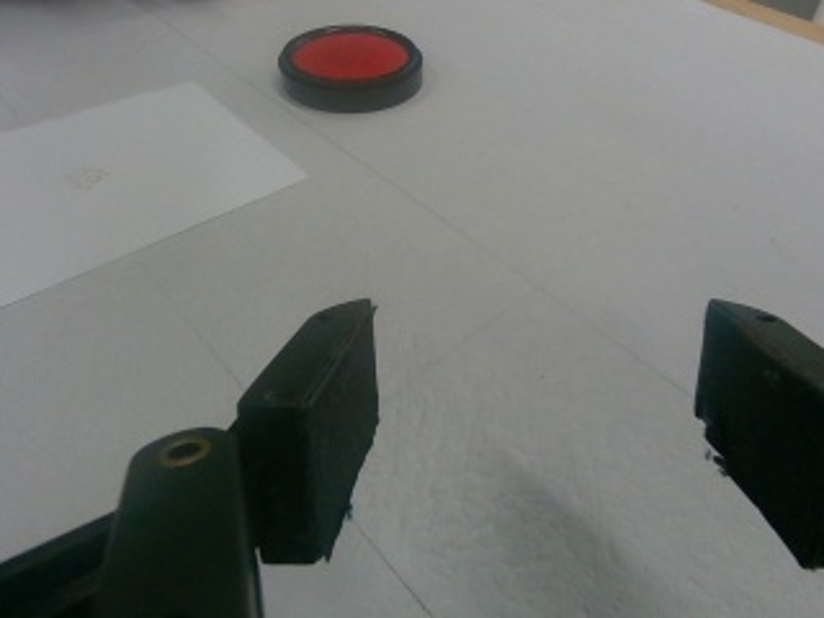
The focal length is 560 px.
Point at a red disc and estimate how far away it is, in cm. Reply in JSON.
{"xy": [343, 57], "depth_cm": 27.0}
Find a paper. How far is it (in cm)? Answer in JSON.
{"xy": [86, 186], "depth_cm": 21.1}
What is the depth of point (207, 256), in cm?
18.9
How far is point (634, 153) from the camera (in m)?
0.25
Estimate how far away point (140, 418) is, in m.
0.15
